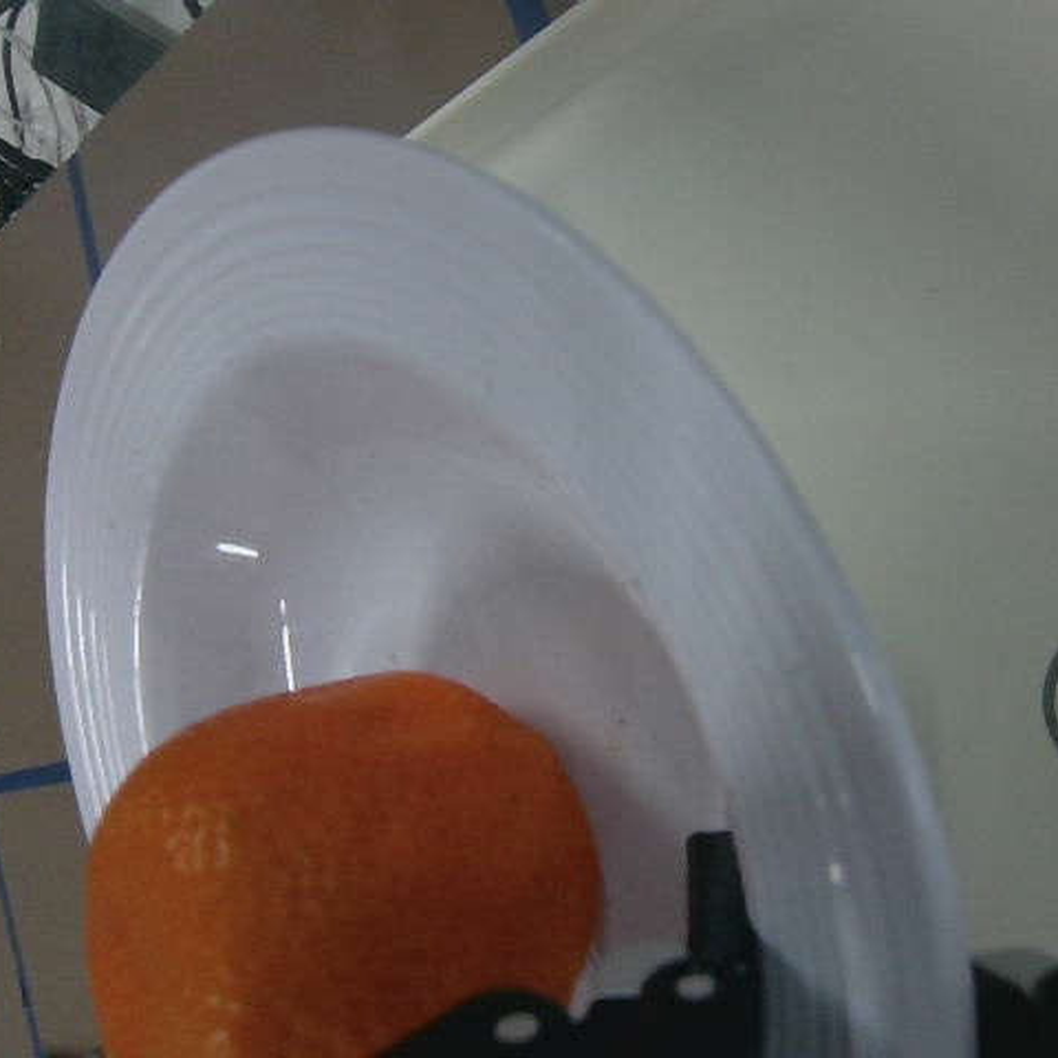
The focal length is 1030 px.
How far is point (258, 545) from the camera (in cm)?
20.6
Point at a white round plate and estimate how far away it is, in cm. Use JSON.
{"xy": [413, 289], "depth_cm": 15.2}
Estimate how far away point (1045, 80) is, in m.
0.180
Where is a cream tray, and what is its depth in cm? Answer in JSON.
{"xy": [1028, 331], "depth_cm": 18.7}
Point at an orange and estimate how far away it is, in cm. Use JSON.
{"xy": [347, 884], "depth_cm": 14.6}
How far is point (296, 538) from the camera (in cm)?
20.3
